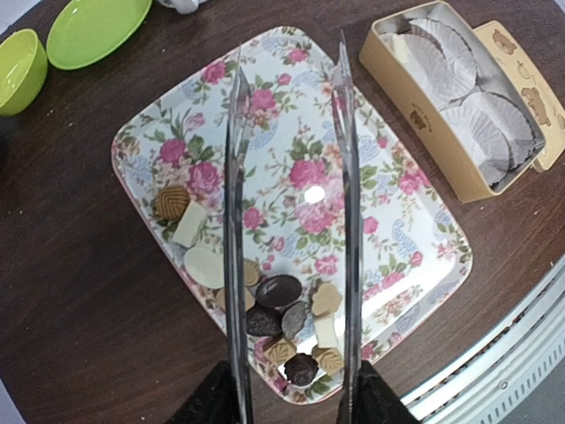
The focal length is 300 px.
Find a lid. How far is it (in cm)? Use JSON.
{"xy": [524, 65], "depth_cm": 26.8}
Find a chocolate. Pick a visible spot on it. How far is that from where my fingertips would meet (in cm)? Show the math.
Where the fingertips would meet: at (293, 374), depth ≈ 9.3 cm
Chocolate: at (279, 291), depth ≈ 22.3 cm
Forward = object depth − fingertip depth = 22.3 − 9.3 = 13.0 cm
Right of the fingertips ≈ -0.9 cm
Down from the fingertips ≈ 0.1 cm
Straight-line distance = √(forward² + right² + down²) = √(13.0² + (-0.9)² + 0.1²) = 13.0 cm
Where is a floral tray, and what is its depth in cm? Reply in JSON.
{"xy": [417, 249], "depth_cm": 24.9}
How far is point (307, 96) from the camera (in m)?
0.256
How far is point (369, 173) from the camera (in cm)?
25.2
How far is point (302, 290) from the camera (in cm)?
22.3
